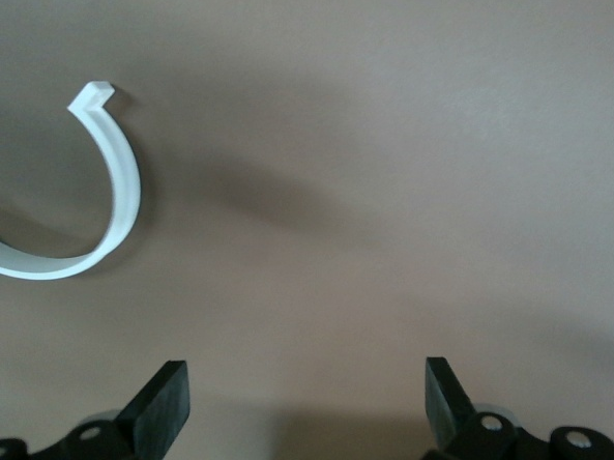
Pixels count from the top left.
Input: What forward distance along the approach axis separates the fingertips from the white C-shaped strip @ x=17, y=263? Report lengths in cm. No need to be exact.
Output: 15 centimetres
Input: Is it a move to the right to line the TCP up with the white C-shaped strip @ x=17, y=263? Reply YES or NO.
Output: NO
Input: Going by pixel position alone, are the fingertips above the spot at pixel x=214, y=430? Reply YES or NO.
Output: YES
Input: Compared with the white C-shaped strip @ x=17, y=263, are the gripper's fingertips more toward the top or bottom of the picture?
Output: bottom
